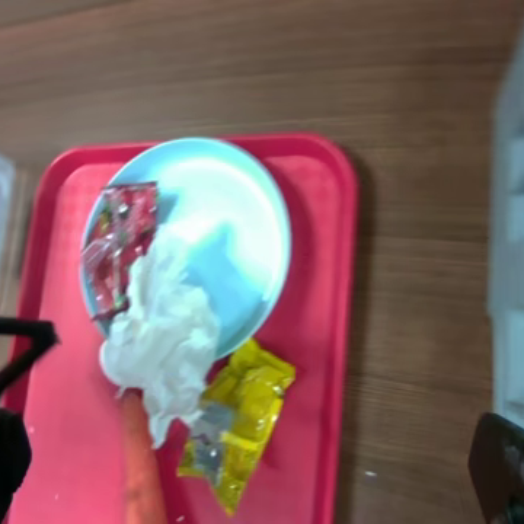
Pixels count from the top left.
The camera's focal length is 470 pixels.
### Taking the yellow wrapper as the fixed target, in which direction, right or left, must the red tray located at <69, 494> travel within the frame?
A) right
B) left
A

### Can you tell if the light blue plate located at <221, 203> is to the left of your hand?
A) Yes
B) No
A

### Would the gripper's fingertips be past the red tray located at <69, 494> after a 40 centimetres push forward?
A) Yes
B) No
A

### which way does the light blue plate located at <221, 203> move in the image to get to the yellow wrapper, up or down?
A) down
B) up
A

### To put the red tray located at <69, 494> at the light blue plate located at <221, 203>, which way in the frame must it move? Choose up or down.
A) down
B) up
B

